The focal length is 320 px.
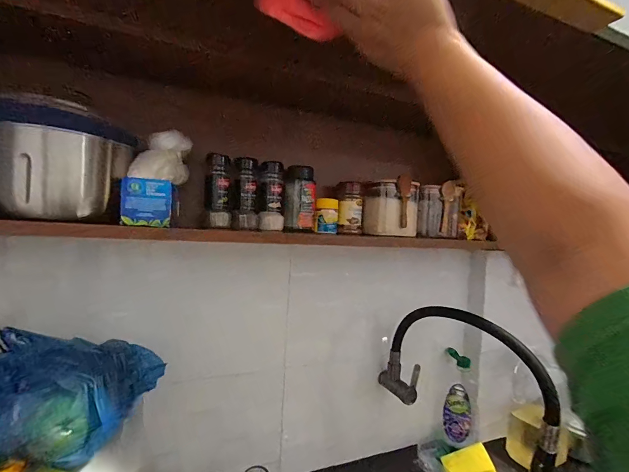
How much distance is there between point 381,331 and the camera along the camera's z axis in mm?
790

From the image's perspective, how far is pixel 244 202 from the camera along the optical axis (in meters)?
0.551

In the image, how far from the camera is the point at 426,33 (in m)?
0.285

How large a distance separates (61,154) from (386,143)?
0.489 meters

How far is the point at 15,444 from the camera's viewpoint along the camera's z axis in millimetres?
305

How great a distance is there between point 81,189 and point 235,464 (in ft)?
1.883

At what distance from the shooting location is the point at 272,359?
639mm

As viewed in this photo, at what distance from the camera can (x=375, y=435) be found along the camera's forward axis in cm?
76.6

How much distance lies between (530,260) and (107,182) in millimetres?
469

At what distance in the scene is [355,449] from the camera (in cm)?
75.2

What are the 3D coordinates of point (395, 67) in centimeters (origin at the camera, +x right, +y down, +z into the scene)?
(7.8, -16.2, 31.1)

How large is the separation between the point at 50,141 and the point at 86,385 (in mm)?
283

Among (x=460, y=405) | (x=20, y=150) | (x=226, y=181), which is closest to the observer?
(x=20, y=150)

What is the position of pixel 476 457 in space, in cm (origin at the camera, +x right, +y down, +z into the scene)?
(33.8, 46.4, 67.5)

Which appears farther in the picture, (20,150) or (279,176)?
(279,176)

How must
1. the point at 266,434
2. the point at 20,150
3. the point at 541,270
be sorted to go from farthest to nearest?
1. the point at 266,434
2. the point at 20,150
3. the point at 541,270

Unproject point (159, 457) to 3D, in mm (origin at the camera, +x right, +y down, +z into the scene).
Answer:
(-277, 394, 575)

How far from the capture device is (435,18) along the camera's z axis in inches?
10.82

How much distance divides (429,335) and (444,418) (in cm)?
19.3

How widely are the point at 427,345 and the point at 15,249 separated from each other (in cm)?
84.7

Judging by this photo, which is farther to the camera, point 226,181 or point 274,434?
point 274,434

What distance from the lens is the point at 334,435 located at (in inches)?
29.71

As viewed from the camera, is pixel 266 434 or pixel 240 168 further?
pixel 266 434
